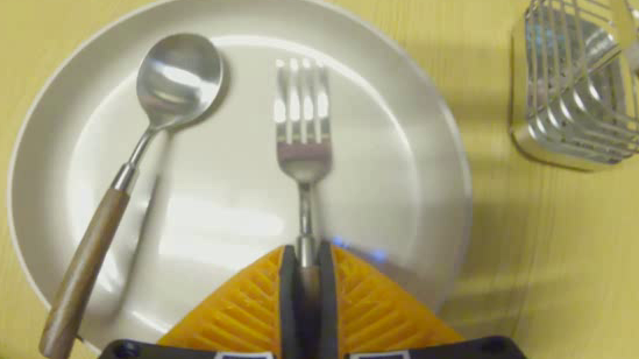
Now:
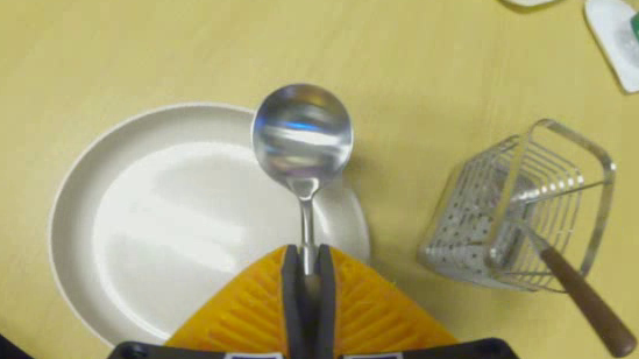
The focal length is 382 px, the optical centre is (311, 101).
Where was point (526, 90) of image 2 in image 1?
out of view
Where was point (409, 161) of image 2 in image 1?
[460, 30]
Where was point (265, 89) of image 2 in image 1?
out of view
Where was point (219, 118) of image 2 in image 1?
[214, 9]
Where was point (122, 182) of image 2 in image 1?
[104, 118]
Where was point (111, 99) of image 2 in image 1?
[82, 37]
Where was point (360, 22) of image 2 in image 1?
out of view
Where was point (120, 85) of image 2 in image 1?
[91, 20]
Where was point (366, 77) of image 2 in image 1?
out of view
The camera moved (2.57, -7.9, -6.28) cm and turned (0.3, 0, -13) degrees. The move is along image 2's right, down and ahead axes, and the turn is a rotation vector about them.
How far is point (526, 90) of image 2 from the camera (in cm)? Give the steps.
In image 1: out of view, so can't triangulate
Depth ≈ 31.8 cm
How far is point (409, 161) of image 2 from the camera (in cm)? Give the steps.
In image 1: (460, 30)
Lens distortion: too large to triangulate
Depth ≈ 28.1 cm
